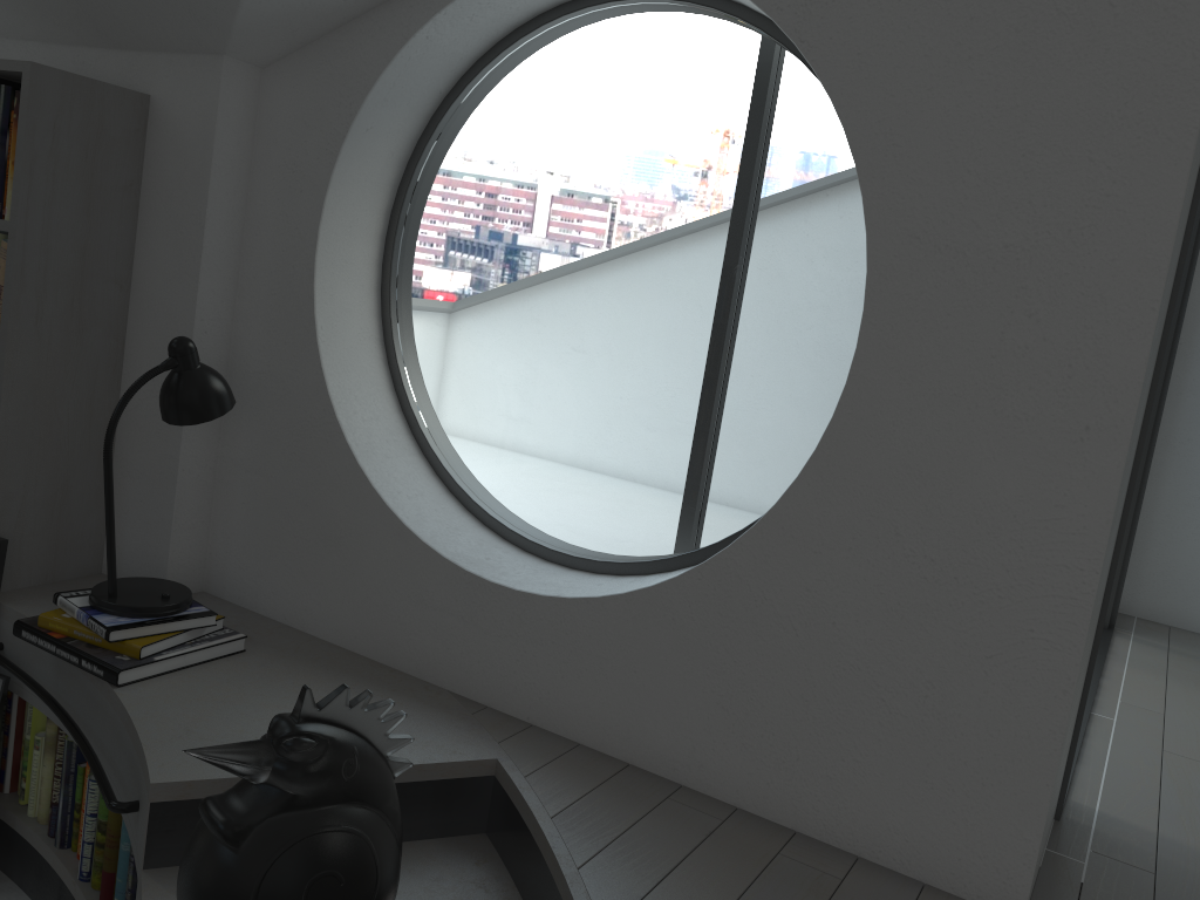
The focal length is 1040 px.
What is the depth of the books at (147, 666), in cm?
253.8
